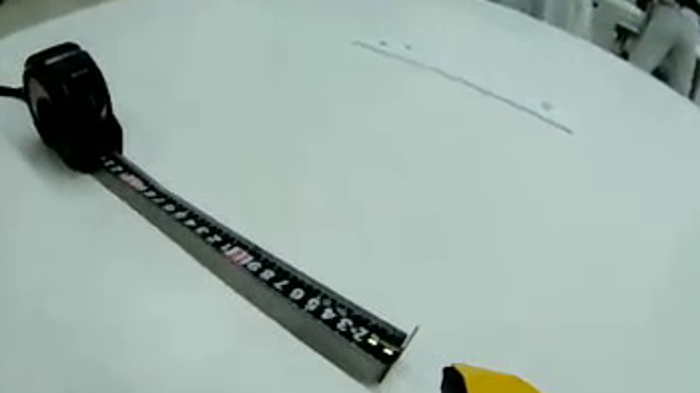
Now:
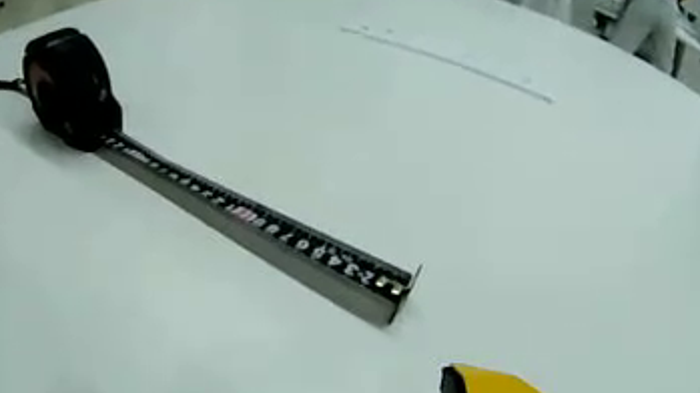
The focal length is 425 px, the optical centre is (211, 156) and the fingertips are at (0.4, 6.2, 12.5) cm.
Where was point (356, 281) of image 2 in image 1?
[347, 338]
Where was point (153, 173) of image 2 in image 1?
[149, 202]
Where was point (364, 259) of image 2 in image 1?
[358, 314]
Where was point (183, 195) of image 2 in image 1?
[179, 229]
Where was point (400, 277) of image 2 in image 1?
[394, 336]
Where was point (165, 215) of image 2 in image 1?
[160, 247]
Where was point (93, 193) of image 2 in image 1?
[90, 216]
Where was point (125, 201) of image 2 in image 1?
[121, 228]
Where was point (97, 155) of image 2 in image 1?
[95, 177]
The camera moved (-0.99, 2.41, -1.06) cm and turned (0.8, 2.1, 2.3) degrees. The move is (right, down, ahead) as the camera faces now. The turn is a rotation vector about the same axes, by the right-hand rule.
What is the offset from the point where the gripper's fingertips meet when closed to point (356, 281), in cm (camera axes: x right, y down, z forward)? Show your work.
Match in image 1: (347, 338)
Lens distortion: too large to triangulate
Depth ≈ 19.4 cm
Right of the camera ≈ 7.1 cm
Down from the camera ≈ 6.1 cm
Offset = (right, down, depth) - fingertips = (7.1, 6.1, 19.4) - (0.4, 6.2, 12.5) = (6.7, -0.1, 6.9) cm
Would closing now pinch that exact spot? no
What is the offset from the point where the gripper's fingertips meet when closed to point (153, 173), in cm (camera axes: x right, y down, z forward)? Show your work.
Match in image 1: (149, 202)
Lens distortion: small
Corrected for the turn = (149, 202) rotated by (-0.8, -2.1, -2.3) degrees = (135, 211)
Parallax in y = 211 - 173 = 38 px
Pixels from centre = 211 - 156 = 55 px
Depth = (focal length × move down - pixels from centre × move ahead) / parallax = (425 × 2.41 - 55 × (-1.06)) / 38 = (1024.25 - (-58.3)) / 38 = 1082.55 / 38 = 28.5 cm
Right of the camera = (x - centre x) × depth / focal length = (153 - 211) × 28.5 / 425 = -3.9 cm
Down from the camera = (y - centre y) × depth / focal length = (173 - 156) × 28.5 / 425 = 1.1 cm
Offset = (right, down, depth) - fingertips = (-3.9, 1.1, 28.5) - (0.4, 6.2, 12.5) = (-4.3, -5.1, 16.0) cm
Would closing now pinch that exact spot? no
